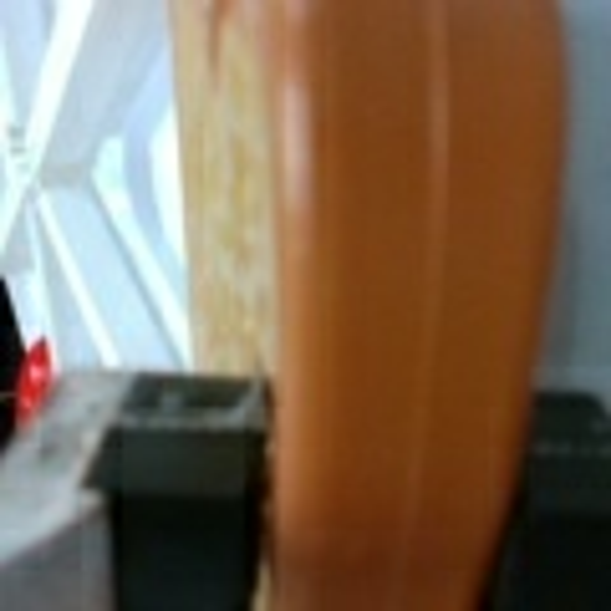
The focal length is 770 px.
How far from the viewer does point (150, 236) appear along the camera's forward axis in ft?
0.499

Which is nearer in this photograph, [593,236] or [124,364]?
[593,236]

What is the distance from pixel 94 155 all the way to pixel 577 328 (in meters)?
0.121

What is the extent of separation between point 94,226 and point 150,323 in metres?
0.028

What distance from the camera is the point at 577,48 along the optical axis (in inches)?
2.46

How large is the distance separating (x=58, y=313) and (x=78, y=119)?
48 millimetres

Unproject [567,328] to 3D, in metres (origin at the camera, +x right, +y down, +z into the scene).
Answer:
(0.022, 0.000, 0.071)

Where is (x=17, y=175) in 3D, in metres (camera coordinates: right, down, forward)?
(-0.071, -0.035, 0.178)

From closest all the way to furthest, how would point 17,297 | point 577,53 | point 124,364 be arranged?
point 577,53, point 124,364, point 17,297

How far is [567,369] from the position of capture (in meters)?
0.072

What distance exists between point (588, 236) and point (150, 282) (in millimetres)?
97

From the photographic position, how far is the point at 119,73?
14.0cm

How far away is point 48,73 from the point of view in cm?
13.8

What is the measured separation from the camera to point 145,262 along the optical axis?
149 mm

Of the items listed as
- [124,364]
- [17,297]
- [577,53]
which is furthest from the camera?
[17,297]

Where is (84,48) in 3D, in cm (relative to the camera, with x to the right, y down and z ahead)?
(-4.2, -4.8, 13.3)

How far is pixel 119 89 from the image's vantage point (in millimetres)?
144

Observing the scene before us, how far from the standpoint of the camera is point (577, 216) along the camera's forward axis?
66 millimetres

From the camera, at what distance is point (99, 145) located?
15.9 centimetres

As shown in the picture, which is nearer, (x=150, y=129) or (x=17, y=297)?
(x=150, y=129)

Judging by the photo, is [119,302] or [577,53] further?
[119,302]
